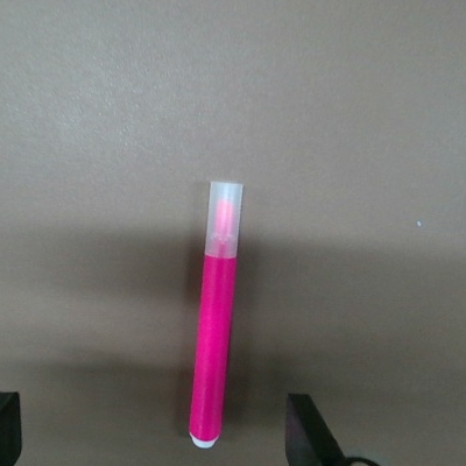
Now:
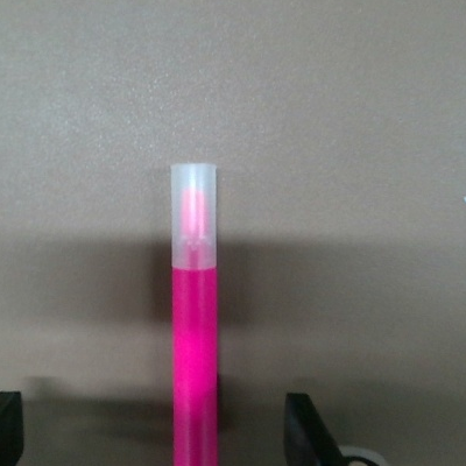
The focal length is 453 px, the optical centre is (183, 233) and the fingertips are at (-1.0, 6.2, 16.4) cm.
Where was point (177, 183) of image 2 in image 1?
[214, 196]
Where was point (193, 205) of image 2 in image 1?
[224, 213]
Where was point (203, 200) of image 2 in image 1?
[231, 210]
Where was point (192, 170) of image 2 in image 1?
[226, 187]
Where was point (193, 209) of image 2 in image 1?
[224, 216]
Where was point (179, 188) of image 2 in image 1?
[216, 200]
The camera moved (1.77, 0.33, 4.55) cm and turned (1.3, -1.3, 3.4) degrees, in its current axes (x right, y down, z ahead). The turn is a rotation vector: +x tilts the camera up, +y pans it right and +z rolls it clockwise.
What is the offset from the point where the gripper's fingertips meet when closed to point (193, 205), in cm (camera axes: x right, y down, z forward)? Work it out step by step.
In image 1: (224, 213)
Lens distortion: small
With the camera's turn undone = (224, 213) rotated by (-1.3, 1.3, -3.4) degrees = (233, 221)
Shift in x = 233 - 193 = 40 px
Pixels from centre = 233 - 183 = 50 px
Depth = (focal length × move right - pixels from centre × move ahead) / shift = (453 × 1.77 - 50 × 4.55) / 40 = (801.81 - 227.5) / 40 = 574.31 / 40 = 14.4 cm
Right of the camera = (x - centre x) × depth / focal length = (193 - 183) × 14.4 / 453 = 0.3 cm
Down from the camera = (y - centre y) × depth / focal length = (205 - 233) × 14.4 / 453 = -0.9 cm
Offset = (right, down, depth) - fingertips = (0.3, -0.9, 14.4) - (-1.0, 6.2, 16.4) = (1.3, -7.1, -2.0) cm
If I closed now, would that point be between the fingertips? no
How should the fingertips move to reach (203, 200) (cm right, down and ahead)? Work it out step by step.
In image 1: (231, 210)
Lens distortion: small
With the camera's turn undone = (231, 210) rotated by (-1.3, 1.3, -3.4) degrees = (240, 217)
Shift in x = 240 - 203 = 37 px
Pixels from centre = 240 - 183 = 57 px
Depth = (focal length × move right - pixels from centre × move ahead) / shift = (453 × 1.77 - 57 × 4.55) / 37 = (801.81 - 259.35) / 37 = 542.46 / 37 = 14.7 cm
Right of the camera = (x - centre x) × depth / focal length = (203 - 183) × 14.7 / 453 = 0.6 cm
Down from the camera = (y - centre y) × depth / focal length = (200 - 233) × 14.7 / 453 = -1.1 cm
Offset = (right, down, depth) - fingertips = (0.6, -1.1, 14.7) - (-1.0, 6.2, 16.4) = (1.6, -7.3, -1.7) cm
If I closed now, would that point be between the fingertips? no
